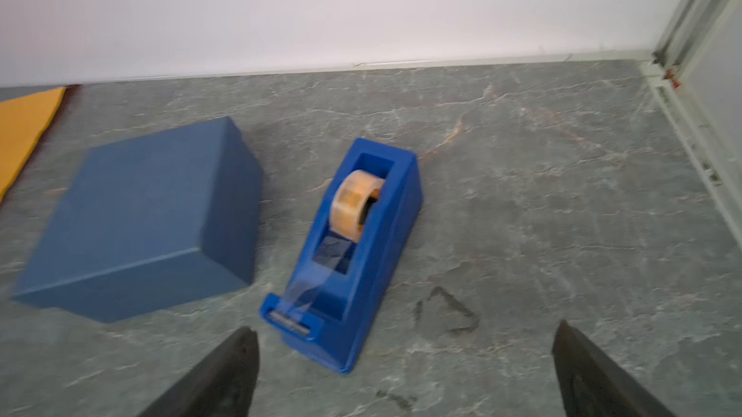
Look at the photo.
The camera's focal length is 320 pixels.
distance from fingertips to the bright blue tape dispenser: 5.0 inches
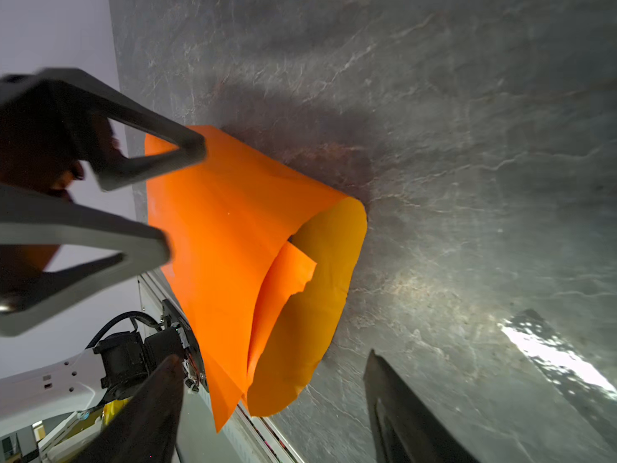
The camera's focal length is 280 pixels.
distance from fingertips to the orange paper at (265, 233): 2.5 inches
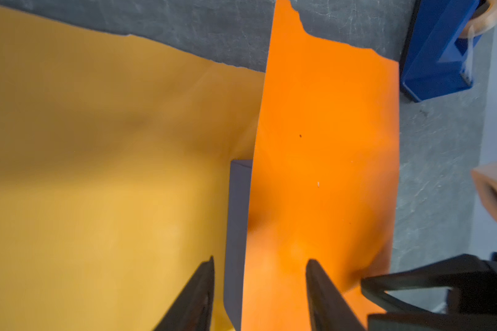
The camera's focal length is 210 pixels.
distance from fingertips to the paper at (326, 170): 3.2 inches
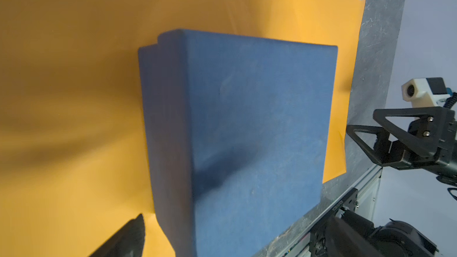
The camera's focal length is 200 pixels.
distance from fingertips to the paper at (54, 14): 5.5 inches
